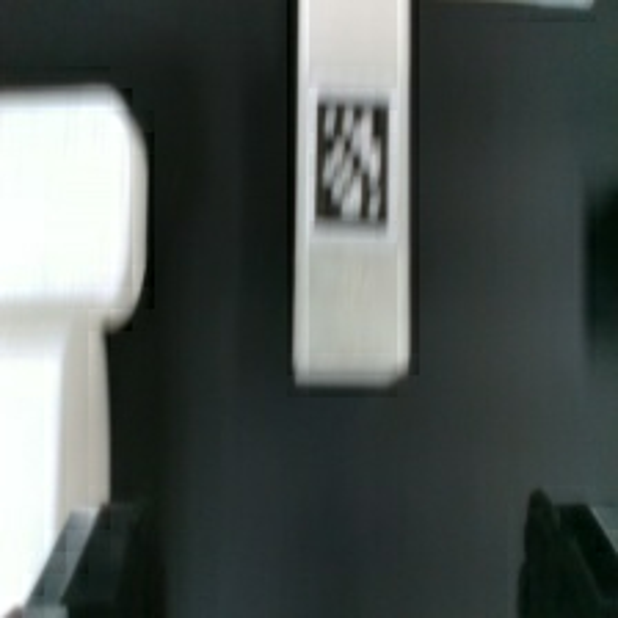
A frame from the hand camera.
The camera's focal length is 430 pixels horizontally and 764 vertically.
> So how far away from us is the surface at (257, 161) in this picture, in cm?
About 14.7 cm.
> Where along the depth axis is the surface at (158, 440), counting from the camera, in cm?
About 13.9 cm.
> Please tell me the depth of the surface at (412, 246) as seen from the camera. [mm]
About 145 mm.
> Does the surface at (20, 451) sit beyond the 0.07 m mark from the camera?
Yes.
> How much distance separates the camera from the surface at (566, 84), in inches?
About 5.9 in.
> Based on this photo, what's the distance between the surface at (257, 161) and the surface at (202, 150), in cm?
About 1.9 cm.
